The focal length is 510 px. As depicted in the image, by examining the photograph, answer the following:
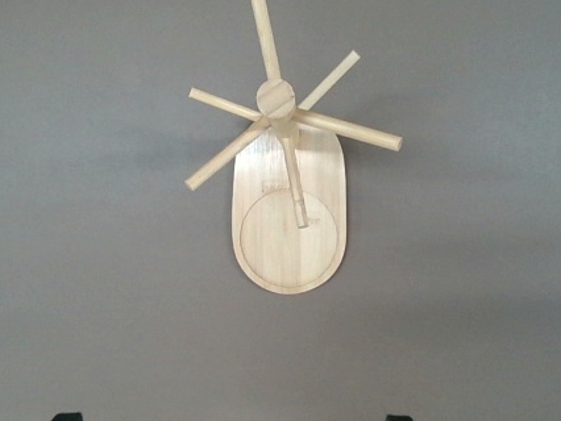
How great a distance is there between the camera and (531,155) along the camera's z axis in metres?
0.614

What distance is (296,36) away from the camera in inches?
24.35

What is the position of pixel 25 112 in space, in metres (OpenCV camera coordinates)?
(-0.316, -0.121, 0.633)

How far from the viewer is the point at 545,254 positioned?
617 mm

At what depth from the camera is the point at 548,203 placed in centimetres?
61.5

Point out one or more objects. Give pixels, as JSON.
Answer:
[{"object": "rack", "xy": [289, 215]}]

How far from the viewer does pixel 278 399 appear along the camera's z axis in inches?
25.01

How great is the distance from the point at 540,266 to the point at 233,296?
0.374 meters

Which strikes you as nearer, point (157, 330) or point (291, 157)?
point (291, 157)

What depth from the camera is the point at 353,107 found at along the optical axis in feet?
2.033

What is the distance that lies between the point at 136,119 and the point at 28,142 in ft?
0.464

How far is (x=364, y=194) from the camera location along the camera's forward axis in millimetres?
623

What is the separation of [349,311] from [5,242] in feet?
1.464

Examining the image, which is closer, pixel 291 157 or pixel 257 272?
pixel 291 157

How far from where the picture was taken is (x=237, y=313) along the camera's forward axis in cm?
63.3

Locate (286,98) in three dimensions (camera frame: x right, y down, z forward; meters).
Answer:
(0.004, -0.076, 0.356)

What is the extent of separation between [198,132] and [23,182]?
9.15 inches

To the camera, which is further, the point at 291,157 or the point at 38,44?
the point at 38,44
